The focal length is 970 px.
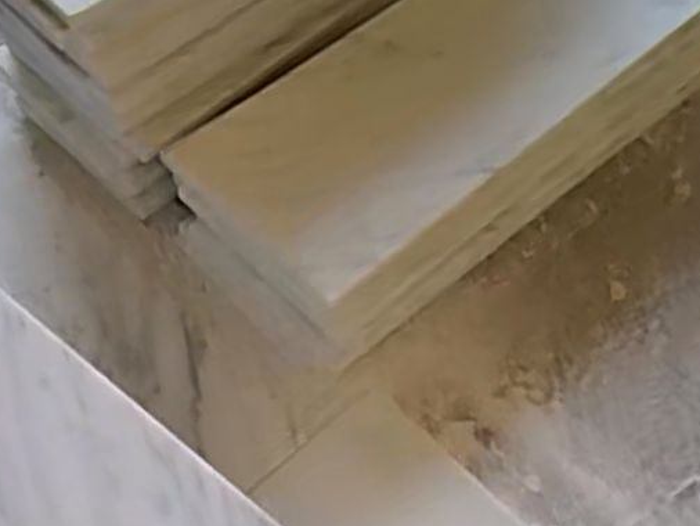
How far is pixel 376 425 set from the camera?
61.7cm

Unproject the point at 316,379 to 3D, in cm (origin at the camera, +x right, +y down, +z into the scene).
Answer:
(-2.3, 7.6, 63.3)

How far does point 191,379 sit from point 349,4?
296 millimetres

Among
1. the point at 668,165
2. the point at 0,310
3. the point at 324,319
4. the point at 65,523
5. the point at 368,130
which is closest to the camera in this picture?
the point at 65,523

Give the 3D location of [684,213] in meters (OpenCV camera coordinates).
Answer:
(0.245, -0.036, 0.744)

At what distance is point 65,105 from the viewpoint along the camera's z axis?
668 millimetres

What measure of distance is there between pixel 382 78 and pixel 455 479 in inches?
10.59

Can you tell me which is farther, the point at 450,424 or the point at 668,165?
the point at 668,165

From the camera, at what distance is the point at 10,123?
73.6cm

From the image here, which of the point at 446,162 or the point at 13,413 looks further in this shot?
the point at 446,162

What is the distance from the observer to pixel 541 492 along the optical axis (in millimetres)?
613

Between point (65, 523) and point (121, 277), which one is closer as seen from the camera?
point (65, 523)

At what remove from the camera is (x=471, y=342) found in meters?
0.664

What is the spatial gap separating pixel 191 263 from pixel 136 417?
10.44 inches

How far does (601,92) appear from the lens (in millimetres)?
688

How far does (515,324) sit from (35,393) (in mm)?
364

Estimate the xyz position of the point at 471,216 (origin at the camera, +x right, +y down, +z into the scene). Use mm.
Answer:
(75, -29, 619)

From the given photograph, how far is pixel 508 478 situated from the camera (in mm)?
615

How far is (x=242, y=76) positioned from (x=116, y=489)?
1.189 feet

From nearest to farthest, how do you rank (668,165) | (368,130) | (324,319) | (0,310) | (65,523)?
(65,523), (0,310), (324,319), (368,130), (668,165)

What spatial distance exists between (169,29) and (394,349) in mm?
249

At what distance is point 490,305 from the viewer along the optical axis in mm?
679

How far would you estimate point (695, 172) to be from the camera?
0.765 metres
